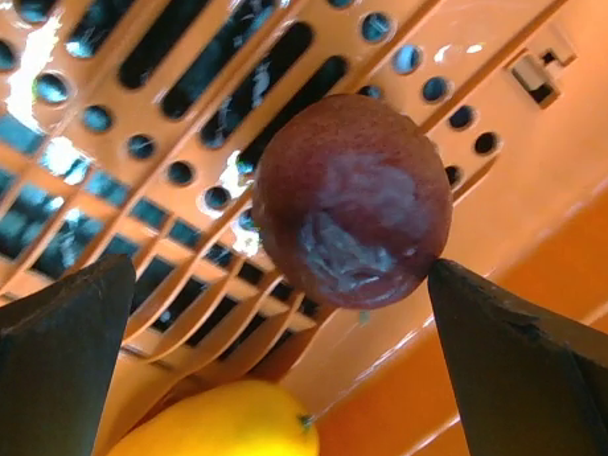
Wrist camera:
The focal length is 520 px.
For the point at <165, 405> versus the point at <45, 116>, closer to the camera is the point at <45, 116>.
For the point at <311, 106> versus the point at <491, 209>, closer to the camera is the point at <311, 106>.
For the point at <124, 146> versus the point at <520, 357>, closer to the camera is the point at <520, 357>.
